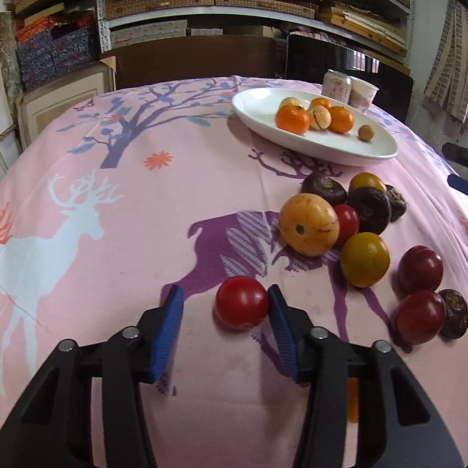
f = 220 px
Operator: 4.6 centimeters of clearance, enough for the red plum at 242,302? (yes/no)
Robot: yes
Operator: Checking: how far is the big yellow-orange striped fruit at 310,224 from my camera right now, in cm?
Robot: I'd estimate 13.2 centimeters.
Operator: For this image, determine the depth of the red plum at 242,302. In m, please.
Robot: Roughly 0.108 meters from the viewpoint.
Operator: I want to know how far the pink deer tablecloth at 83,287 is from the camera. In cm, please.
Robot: It's roughly 12.9 centimeters from the lens.
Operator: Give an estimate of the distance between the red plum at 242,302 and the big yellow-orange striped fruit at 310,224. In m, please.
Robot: The distance is about 0.065 meters.
